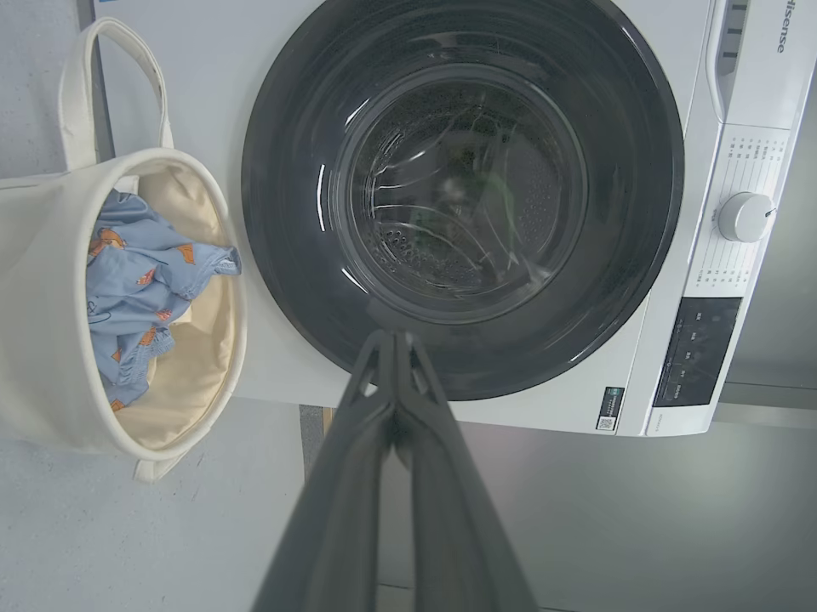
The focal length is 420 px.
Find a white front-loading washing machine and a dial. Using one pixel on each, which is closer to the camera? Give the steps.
White front-loading washing machine: at (496, 162), depth ≈ 49.6 cm
Dial: at (745, 213), depth ≈ 40.0 cm
Comparison: 40.0 < 49.6
Answer: dial
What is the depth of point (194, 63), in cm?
47.0
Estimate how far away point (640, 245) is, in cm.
44.4
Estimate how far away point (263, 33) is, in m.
0.455
